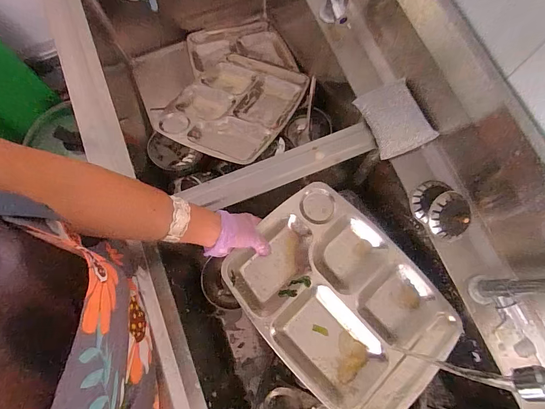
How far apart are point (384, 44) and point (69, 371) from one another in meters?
0.70

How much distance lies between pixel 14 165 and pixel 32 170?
0.02 metres

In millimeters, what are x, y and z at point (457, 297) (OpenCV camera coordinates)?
(290, 146, 509)

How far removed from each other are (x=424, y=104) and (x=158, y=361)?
22.15 inches

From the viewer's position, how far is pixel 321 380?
0.48 meters

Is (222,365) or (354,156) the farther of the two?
(222,365)

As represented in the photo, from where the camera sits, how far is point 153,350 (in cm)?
43.2

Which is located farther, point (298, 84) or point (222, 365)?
point (298, 84)

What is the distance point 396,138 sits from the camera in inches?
21.06

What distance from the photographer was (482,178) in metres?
0.51

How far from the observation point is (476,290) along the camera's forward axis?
0.48 metres

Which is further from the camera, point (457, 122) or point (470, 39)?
point (457, 122)

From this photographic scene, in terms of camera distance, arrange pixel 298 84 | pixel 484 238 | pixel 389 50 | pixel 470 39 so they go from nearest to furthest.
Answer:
pixel 470 39 < pixel 484 238 < pixel 389 50 < pixel 298 84

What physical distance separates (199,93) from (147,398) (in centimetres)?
59.6

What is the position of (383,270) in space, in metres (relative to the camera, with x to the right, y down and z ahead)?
(0.186, 0.111, 0.540)

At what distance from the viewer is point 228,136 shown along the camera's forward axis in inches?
26.88

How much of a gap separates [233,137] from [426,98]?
0.37m

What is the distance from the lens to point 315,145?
54.3cm

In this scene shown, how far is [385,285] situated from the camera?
0.54 meters

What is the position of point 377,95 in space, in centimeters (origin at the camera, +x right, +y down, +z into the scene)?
(17.8, -18.5, 54.8)

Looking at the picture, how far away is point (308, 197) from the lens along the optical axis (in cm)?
54.4

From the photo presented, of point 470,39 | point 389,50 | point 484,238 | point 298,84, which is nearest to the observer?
point 470,39

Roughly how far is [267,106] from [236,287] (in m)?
0.44
